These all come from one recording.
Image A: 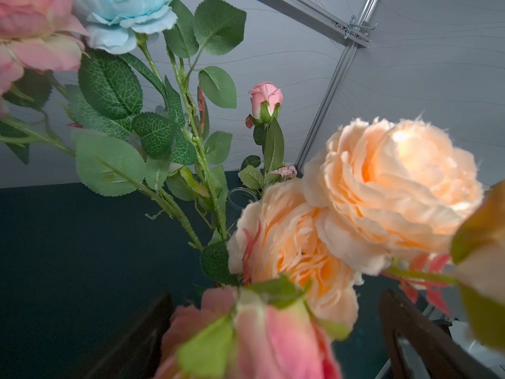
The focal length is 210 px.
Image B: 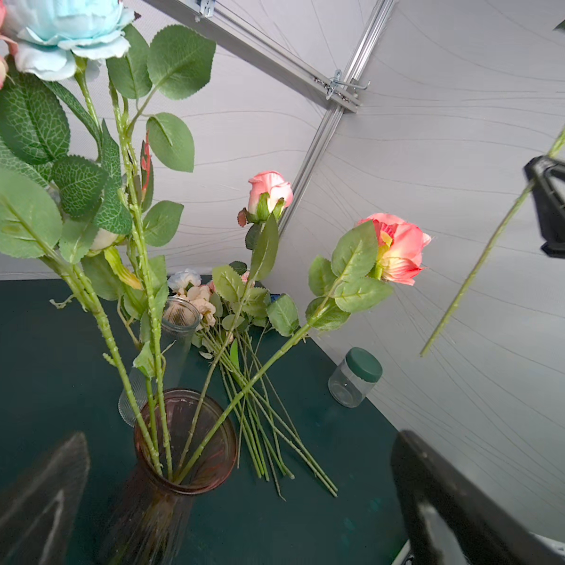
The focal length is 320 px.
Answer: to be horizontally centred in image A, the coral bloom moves left.
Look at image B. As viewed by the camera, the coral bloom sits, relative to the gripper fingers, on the right.
